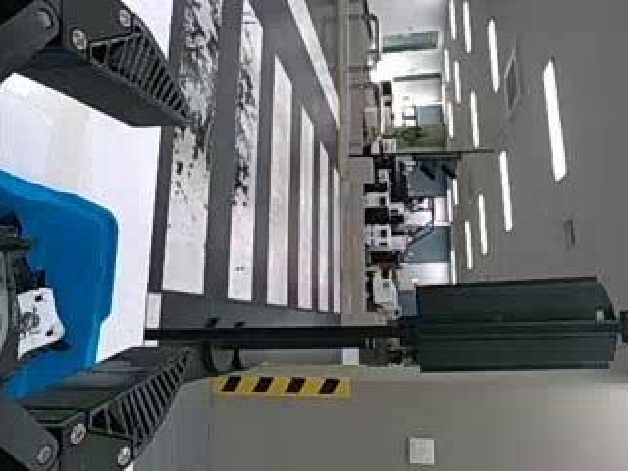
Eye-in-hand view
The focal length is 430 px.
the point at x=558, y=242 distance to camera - 4.39 m
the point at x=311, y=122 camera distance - 5.22 m
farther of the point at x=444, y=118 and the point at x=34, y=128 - the point at x=444, y=118
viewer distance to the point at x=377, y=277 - 9.59 m
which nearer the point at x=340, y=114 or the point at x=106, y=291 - the point at x=106, y=291
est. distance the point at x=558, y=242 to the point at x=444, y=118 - 5.62 m
